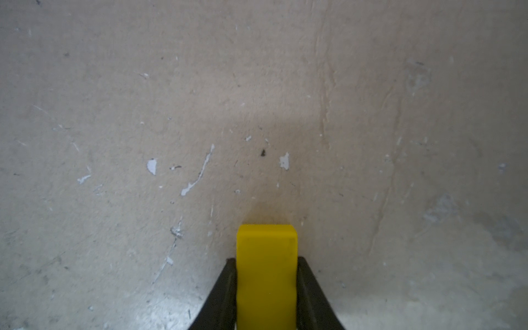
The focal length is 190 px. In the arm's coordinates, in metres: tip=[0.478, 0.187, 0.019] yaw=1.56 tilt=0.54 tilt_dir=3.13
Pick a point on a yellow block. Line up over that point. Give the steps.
Yellow block: at (266, 242)
Where the gripper would land: (261, 270)
Gap right in the image ~ 0.002 m
Gap up in the image ~ 0.017 m
Image right, in the arm's axes = (cos(yaw), sin(yaw)) = (cos(1.56), sin(1.56)) = (0.011, 1.000)
Image up, in the arm's axes = (-sin(yaw), cos(yaw)) = (-1.000, 0.011)
Move = gap right * image right + gap up * image up = 0.002 * (0.011, 1.000) + 0.017 * (-1.000, 0.011) = (-0.017, 0.002) m
Target = tip + move = (0.478, 0.187) + (-0.017, 0.002) = (0.461, 0.189) m
Length of the move = sqrt((-0.017)**2 + 0.002**2) = 0.017 m
Lined up to begin with (within 0.02 m)? 0.017 < 0.02, so yes
